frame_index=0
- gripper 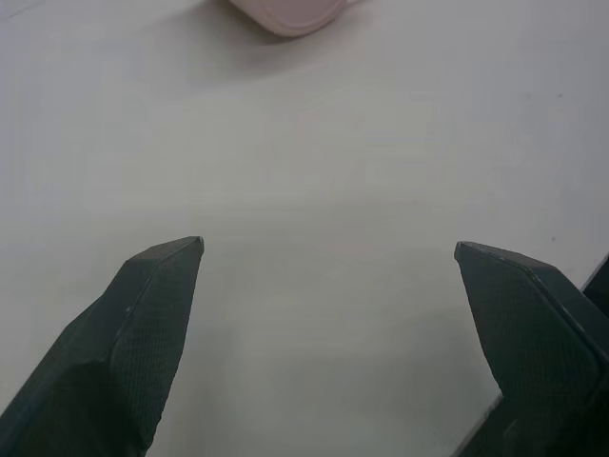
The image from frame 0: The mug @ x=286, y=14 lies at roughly 17.8cm from the camera.
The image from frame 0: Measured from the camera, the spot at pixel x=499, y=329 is 7.8cm away.
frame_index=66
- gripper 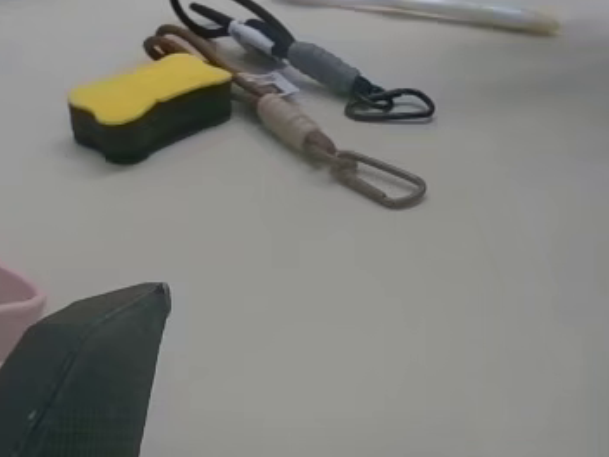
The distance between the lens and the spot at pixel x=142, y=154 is 26.6cm.
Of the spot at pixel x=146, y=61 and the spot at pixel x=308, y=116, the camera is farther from the spot at pixel x=146, y=61.
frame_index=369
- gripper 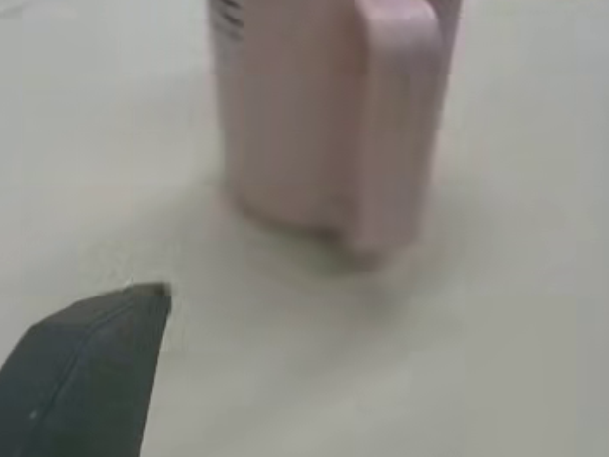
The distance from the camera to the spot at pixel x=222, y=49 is 18.8cm.
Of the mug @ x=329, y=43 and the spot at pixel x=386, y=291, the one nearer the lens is the mug @ x=329, y=43.
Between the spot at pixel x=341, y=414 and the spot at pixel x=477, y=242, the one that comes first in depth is the spot at pixel x=341, y=414.
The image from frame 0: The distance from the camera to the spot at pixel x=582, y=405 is 5.7cm.
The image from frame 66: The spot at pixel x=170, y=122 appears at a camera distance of 27.3cm.
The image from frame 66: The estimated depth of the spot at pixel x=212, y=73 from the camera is 28.4cm.
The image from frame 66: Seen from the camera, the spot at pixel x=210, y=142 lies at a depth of 28.3cm.
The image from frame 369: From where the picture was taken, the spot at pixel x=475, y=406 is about 16.7cm away.
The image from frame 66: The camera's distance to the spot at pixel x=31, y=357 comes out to 7.2cm.
